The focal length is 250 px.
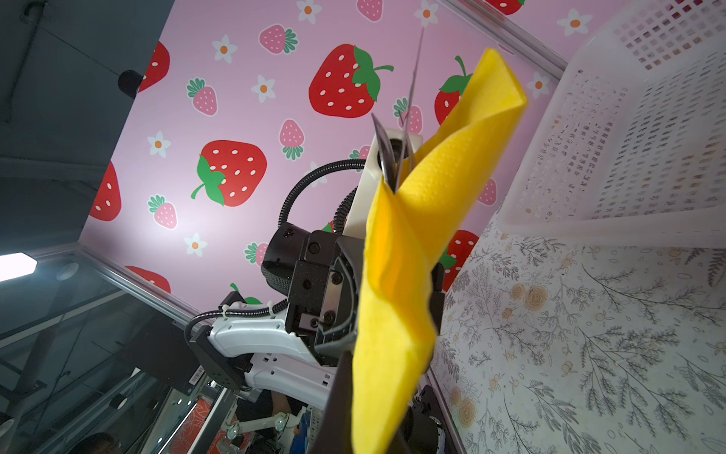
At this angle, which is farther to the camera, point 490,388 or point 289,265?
point 490,388

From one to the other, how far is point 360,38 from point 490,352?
71.6cm

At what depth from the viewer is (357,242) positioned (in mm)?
154

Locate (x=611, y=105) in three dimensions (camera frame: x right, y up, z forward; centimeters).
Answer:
(40.5, 17.4, 40.6)

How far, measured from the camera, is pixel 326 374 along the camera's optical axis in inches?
15.92

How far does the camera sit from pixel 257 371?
0.400 metres

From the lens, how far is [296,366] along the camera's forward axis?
0.406 meters

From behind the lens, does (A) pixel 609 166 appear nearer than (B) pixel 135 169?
Yes

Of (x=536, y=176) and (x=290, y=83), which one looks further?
(x=290, y=83)

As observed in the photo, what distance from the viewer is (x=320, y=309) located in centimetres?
16.8

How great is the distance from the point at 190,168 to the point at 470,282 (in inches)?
30.08

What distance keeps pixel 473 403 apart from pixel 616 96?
513mm

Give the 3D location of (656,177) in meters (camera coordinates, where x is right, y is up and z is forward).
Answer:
(0.367, 0.051, 0.313)

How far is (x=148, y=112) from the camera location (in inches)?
26.49

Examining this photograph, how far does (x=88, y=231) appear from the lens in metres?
0.709

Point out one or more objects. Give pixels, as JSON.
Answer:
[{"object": "white mesh basket", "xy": [628, 137]}, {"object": "napkin", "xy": [405, 275]}]

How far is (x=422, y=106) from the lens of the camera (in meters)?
0.667

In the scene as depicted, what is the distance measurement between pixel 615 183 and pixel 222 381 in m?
0.662
